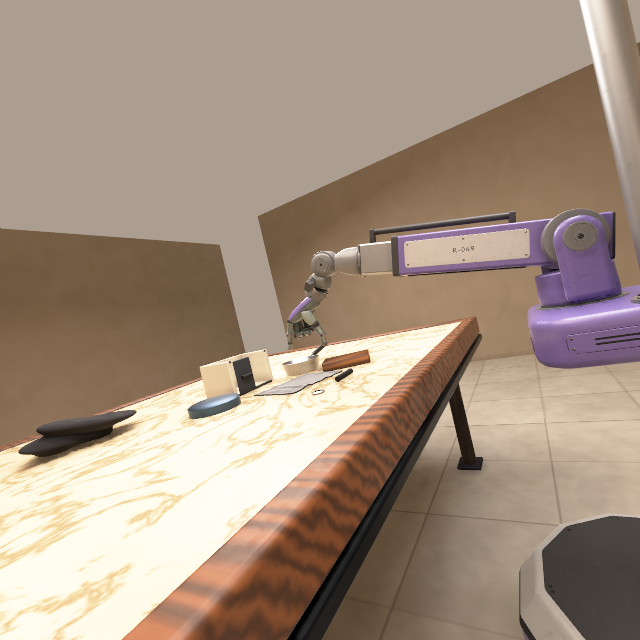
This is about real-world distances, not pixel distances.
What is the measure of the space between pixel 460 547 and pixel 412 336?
35.12 inches

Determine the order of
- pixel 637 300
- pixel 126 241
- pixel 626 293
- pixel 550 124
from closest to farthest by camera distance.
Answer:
1. pixel 637 300
2. pixel 626 293
3. pixel 550 124
4. pixel 126 241

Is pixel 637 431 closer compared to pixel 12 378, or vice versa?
pixel 637 431

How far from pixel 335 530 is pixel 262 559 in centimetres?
13.2

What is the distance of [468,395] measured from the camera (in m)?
3.024

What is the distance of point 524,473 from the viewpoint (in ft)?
5.557

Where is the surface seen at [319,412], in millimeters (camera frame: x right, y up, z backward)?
(-1, -208, -791)

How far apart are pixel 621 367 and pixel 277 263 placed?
4232 millimetres

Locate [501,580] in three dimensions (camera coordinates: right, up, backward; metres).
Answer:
(0.588, -0.844, -1.137)

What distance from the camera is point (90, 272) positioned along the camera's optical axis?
4555 millimetres

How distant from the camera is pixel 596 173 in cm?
343.2

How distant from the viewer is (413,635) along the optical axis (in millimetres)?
1024

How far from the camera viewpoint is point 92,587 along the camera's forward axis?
353 millimetres

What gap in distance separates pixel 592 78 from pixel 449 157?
1380 mm

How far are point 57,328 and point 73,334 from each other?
0.179 m

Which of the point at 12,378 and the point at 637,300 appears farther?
the point at 12,378

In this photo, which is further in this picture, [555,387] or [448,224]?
[555,387]

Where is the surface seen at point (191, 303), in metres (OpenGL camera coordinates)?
(-2.133, 0.274, -5.824)

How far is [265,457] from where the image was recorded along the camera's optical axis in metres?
0.595

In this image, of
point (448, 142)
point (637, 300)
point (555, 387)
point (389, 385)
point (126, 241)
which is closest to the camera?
point (637, 300)

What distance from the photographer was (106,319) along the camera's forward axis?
461.1 centimetres

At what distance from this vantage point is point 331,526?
426 mm

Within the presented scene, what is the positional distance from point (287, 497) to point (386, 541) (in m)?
1.287
